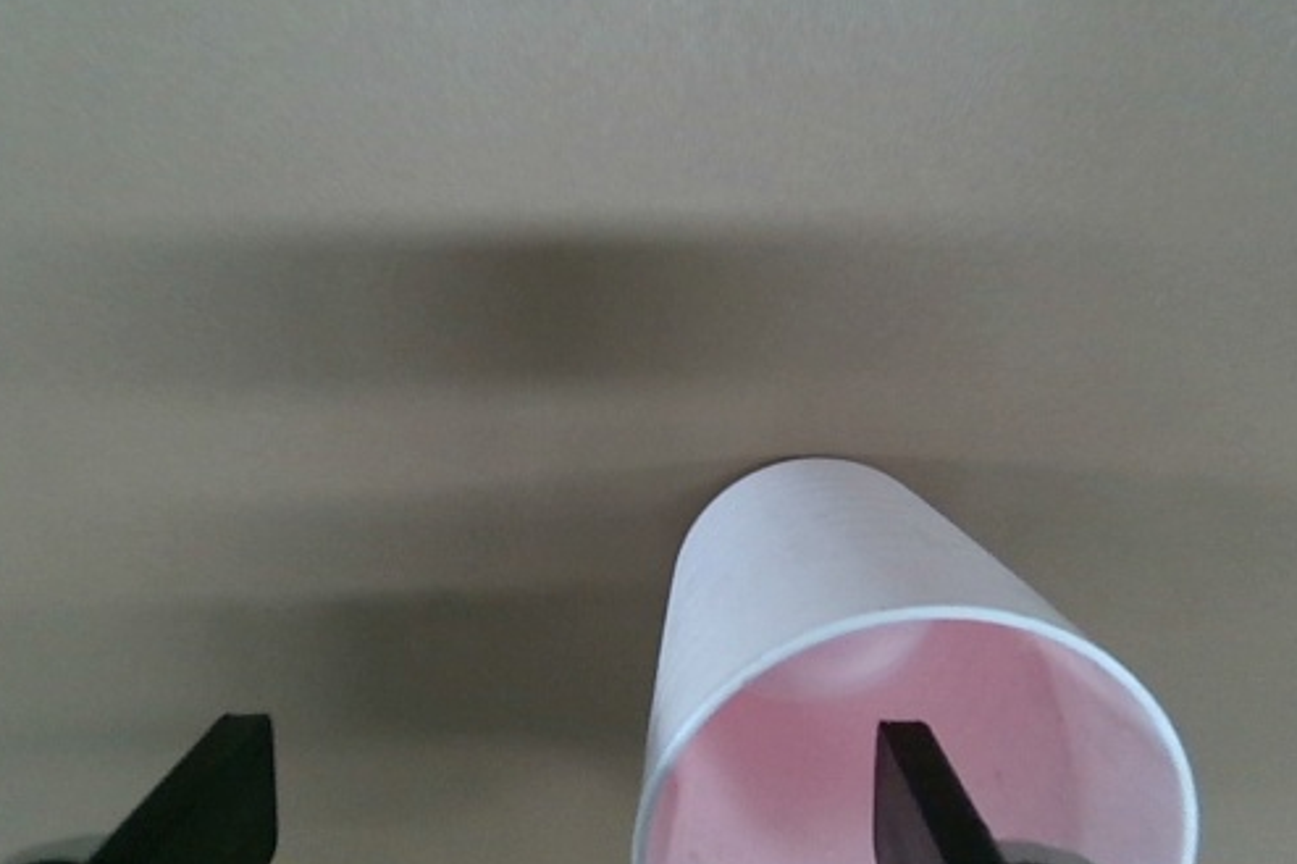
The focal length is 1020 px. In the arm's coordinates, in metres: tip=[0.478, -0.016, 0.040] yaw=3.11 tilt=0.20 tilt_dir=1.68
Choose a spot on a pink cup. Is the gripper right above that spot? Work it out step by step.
Pink cup: at (836, 610)
Where the gripper would land: (587, 579)
Offset right in the picture ≈ 0.036 m
Offset up in the picture ≈ 0.034 m (measured parallel to the ground, though from here the point appears below the landing spot)
Picture right, in the arm's axes = (cos(yaw), sin(yaw)) = (cos(3.11), sin(3.11)) = (-1.000, 0.032)
Picture up, in the arm's axes = (-sin(yaw), cos(yaw)) = (-0.032, -1.000)
Move = offset right · picture right + offset up · picture up = 0.036 · (-1.000, 0.032) + 0.034 · (-0.032, -1.000) = (-0.037, -0.033) m
New position = tip + move = (0.478, -0.016) + (-0.037, -0.033) = (0.441, -0.049) m
Distance to move = √((-0.037)² + (-0.033)²) = 0.050 m
Lined up (within 0.02 m)? 0.050 ≥ 0.02, so no
